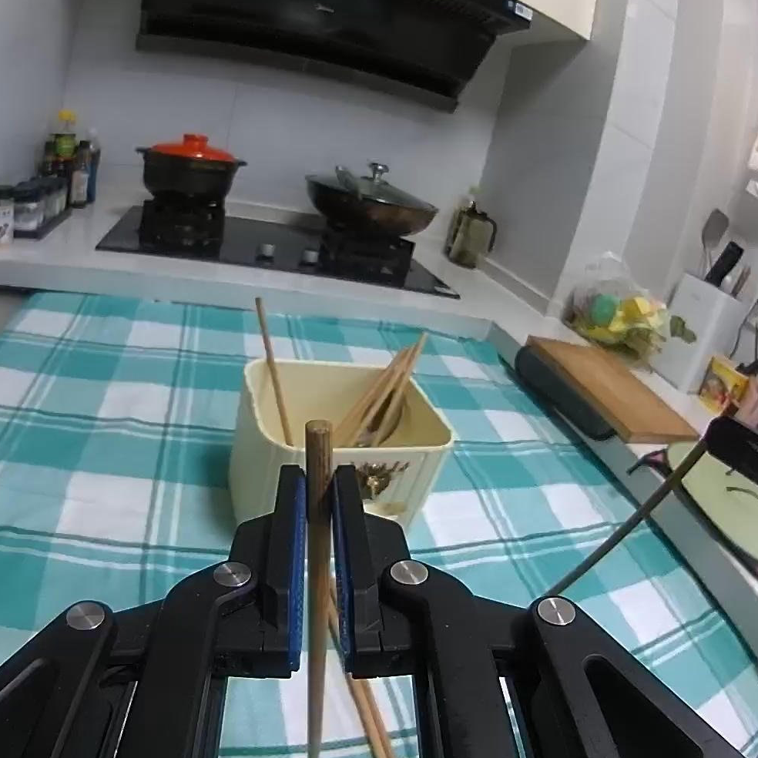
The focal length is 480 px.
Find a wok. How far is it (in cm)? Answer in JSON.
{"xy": [362, 205], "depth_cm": 94.0}
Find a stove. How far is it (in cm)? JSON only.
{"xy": [156, 229], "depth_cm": 91.4}
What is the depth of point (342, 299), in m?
0.830
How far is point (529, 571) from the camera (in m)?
0.404
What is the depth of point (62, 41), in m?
0.858
